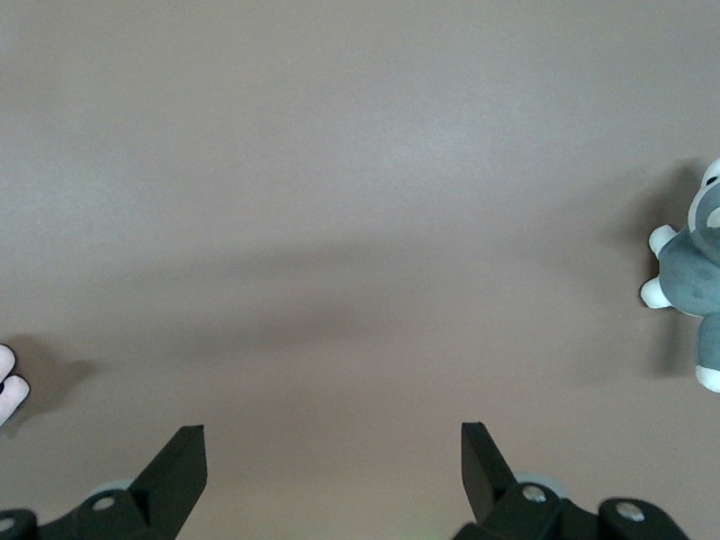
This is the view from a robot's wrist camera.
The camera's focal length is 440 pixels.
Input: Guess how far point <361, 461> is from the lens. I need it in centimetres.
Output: Maybe 65.3 centimetres.
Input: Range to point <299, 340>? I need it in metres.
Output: It's about 0.622 metres away.
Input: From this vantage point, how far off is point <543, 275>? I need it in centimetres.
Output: Looks like 59.3 centimetres.
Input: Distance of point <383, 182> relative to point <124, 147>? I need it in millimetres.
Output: It comes to 351 millimetres.
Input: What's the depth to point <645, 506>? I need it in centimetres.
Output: Roughly 9.4 centimetres from the viewpoint.
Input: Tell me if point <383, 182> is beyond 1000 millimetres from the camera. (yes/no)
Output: no
